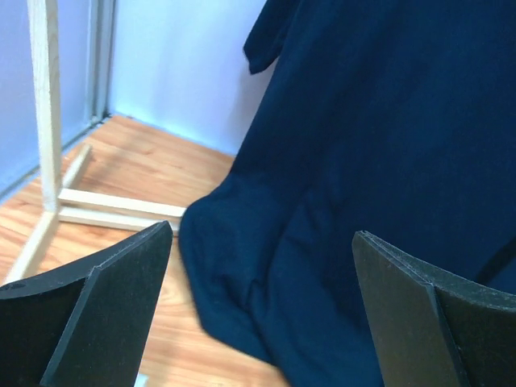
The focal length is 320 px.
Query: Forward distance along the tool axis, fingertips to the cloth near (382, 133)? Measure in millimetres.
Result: ~169 millimetres
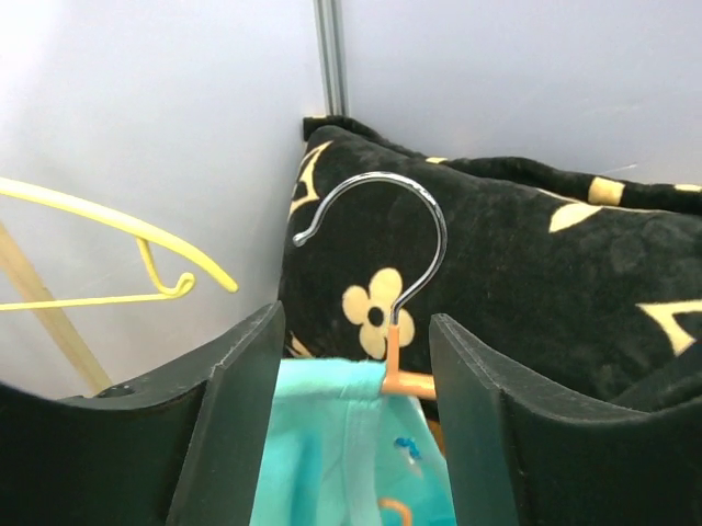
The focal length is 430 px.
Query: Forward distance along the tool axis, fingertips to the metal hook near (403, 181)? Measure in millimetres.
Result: ~352 millimetres
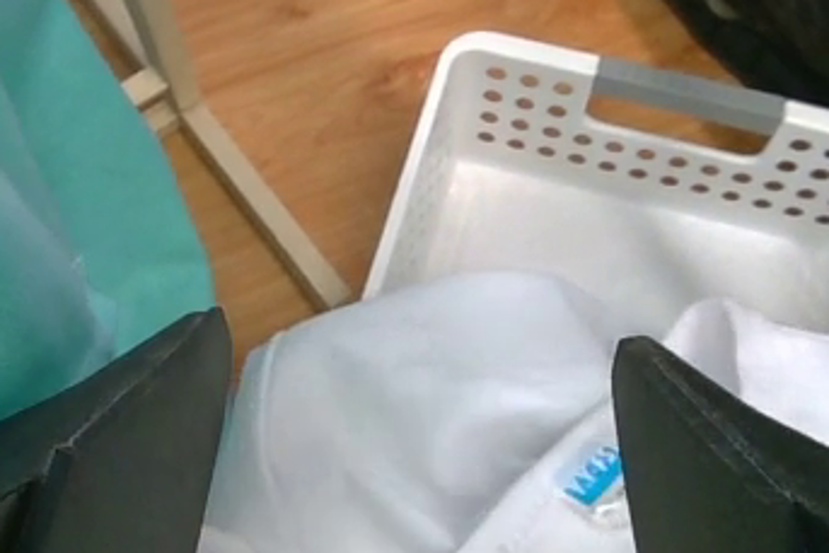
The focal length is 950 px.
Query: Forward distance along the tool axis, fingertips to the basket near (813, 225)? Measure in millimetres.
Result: ~208 millimetres
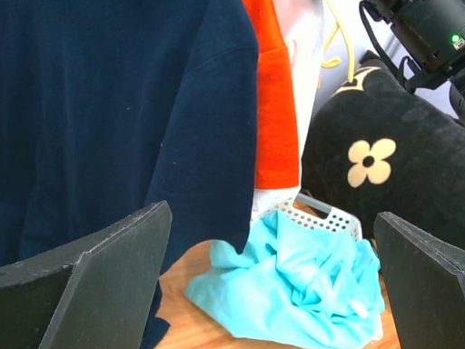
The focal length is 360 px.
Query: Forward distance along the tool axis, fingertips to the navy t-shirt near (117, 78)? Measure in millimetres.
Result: ~194 millimetres
